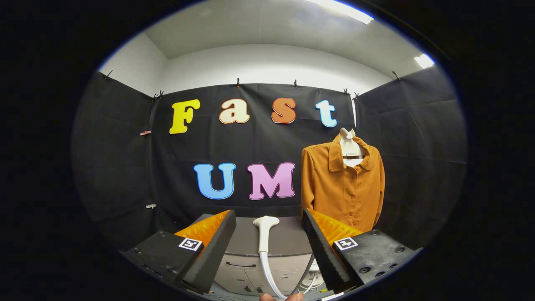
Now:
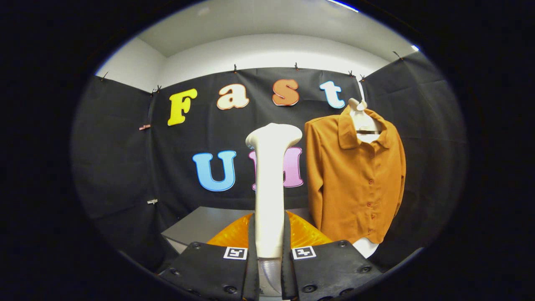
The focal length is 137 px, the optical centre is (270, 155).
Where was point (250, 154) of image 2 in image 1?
[249, 168]
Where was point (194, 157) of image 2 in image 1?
[196, 167]
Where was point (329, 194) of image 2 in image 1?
[319, 205]
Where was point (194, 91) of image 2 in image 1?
[197, 101]
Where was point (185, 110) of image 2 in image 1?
[188, 120]
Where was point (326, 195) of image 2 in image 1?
[316, 207]
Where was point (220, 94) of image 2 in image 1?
[223, 108]
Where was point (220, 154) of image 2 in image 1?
[220, 166]
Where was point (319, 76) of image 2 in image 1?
[315, 95]
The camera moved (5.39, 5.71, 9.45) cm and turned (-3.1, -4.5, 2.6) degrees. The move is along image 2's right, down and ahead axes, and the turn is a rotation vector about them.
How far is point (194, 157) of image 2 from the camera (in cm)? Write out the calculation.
In image 1: (196, 167)
Lens distortion: too large to triangulate
Estimated depth ≈ 85.4 cm
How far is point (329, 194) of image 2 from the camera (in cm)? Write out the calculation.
In image 1: (319, 205)
Lens distortion: too large to triangulate
Estimated depth ≈ 37.2 cm
